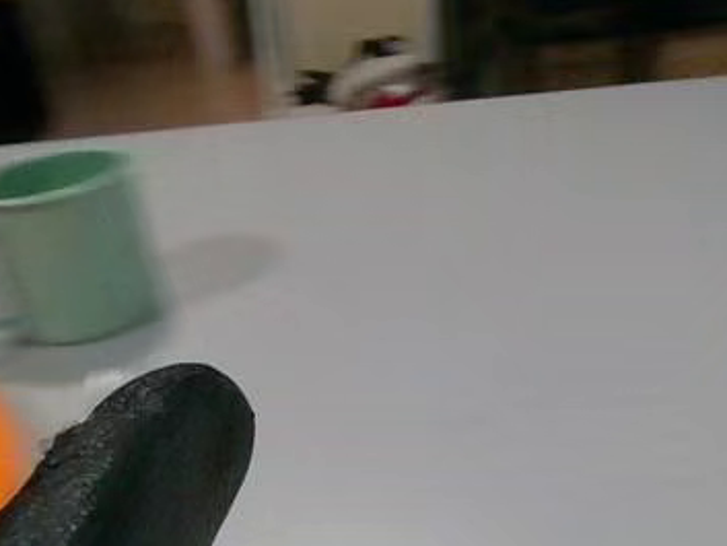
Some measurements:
Prompt: Of the two, the surface at [202, 518] and the surface at [17, 382], which one is farther back? Tell me briefly.
Response: The surface at [17, 382] is the more distant one.

Prompt: Of the two, the surface at [178, 431] and the surface at [5, 318], which one is farther back? Tell me briefly.
Response: The surface at [5, 318] is the more distant one.

Prompt: What's the depth of the surface at [141, 260] in this frame? Tell me briefly.
Response: The depth is 41.6 cm.

